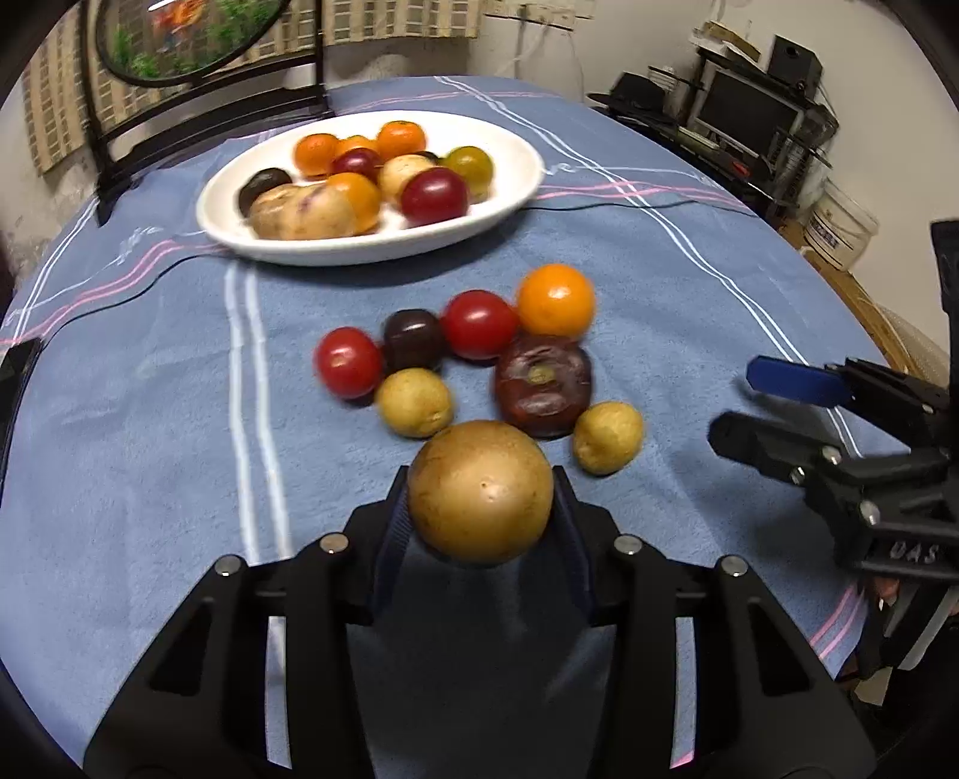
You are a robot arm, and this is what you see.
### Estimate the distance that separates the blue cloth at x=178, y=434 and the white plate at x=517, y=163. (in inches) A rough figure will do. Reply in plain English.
Just about 11 inches.

